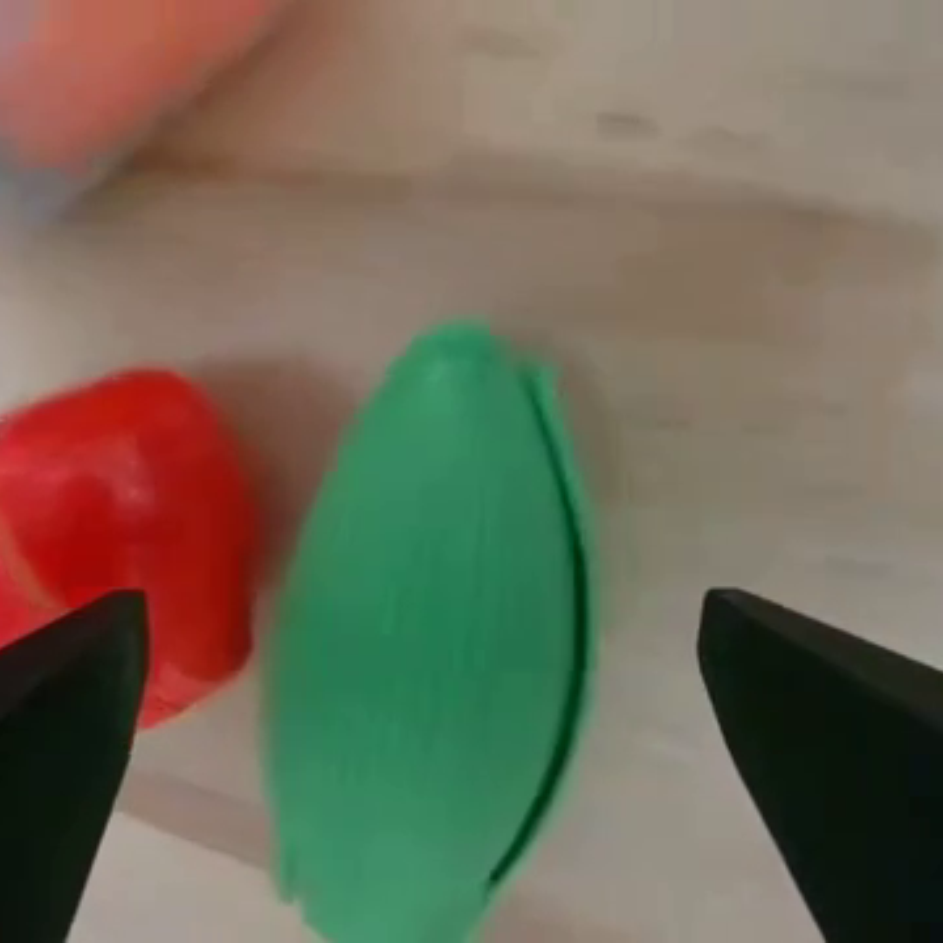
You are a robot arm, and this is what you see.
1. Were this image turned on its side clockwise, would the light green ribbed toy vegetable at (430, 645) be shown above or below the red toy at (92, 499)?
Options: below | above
below
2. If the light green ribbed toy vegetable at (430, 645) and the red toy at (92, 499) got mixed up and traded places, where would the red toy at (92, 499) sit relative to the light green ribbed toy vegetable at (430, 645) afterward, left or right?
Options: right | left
right
